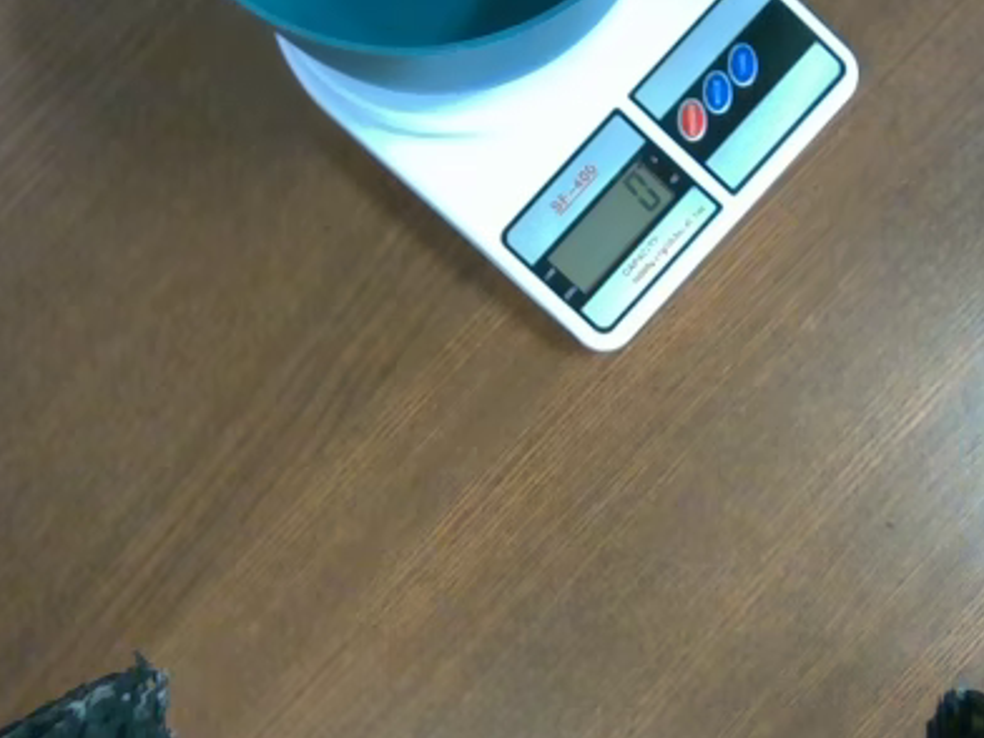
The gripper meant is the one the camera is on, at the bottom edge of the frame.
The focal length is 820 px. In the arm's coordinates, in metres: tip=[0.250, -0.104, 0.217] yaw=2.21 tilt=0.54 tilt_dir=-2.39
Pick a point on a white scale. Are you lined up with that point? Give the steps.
White scale: at (598, 164)
Spot straight below the gripper: (596, 570)
Error right in the image ≈ 0.000 m
Error up in the image ≈ 0.154 m
Image right, in the arm's axes = (cos(yaw), sin(yaw)) = (cos(2.21), sin(2.21)) = (-0.597, 0.803)
Image up, in the arm's axes = (-sin(yaw), cos(yaw)) = (-0.803, -0.597)
Move = error right × image right + error up × image up = 0.000 × (-0.597, 0.803) + 0.154 × (-0.803, -0.597) = (-0.124, -0.092) m
Target = tip + move = (0.250, -0.104) + (-0.124, -0.092) = (0.126, -0.196) m
Length of the move = √((-0.124)² + (-0.092)²) = 0.154 m
Lined up (within 0.02 m)? 0.154 ≥ 0.02, so no
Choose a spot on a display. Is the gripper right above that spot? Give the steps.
Display: at (638, 197)
Spot straight below the gripper: (596, 570)
Error right in the image ≈ 0.016 m
Error up in the image ≈ 0.142 m
Image right, in the arm's axes = (cos(yaw), sin(yaw)) = (cos(2.21), sin(2.21)) = (-0.597, 0.803)
Image up, in the arm's axes = (-sin(yaw), cos(yaw)) = (-0.803, -0.597)
Move = error right × image right + error up × image up = 0.016 × (-0.597, 0.803) + 0.142 × (-0.803, -0.597) = (-0.124, -0.072) m
Target = tip + move = (0.250, -0.104) + (-0.124, -0.072) = (0.126, -0.176) m
Length of the move = √((-0.124)² + (-0.072)²) = 0.143 m
Lined up (within 0.02 m)? 0.143 ≥ 0.02, so no
